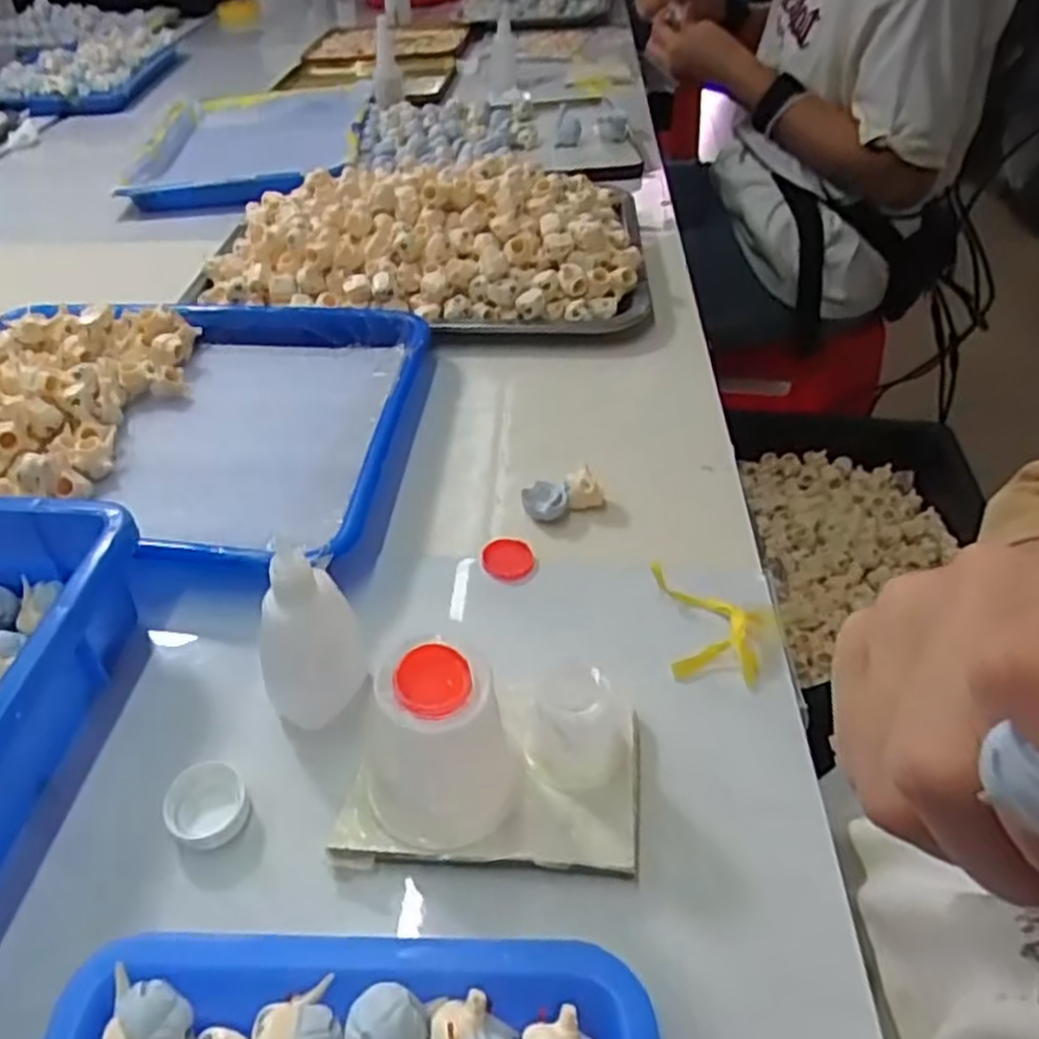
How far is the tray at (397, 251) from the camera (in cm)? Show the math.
Edges: (207, 266), (642, 257)
Physical span ≈ 35.0 cm
Span in pixels = sqrt((642 - 207)^2 + (266 - 257)^2) = 435 px
Focal length ≈ 780 px
Distance from the camera = focal length * physical span / span in pixels = 780 * 35.0 / 435 = 62.8 cm
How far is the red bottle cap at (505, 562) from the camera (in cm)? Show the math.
Edges: (480, 560), (536, 560)
Physical span ≈ 2.8 cm
Span in pixels = 536 - 480 = 56 px
Distance from the camera = focal length * physical span / span in pixels = 780 * 2.8 / 56 = 39.0 cm
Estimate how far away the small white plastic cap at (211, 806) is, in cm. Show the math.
Edges: (206, 761), (206, 851)
Physical span ≈ 3.5 cm
Span in pixels = 851 - 761 = 90 px
Distance from the camera = focal length * physical span / span in pixels = 780 * 3.5 / 90 = 30.3 cm
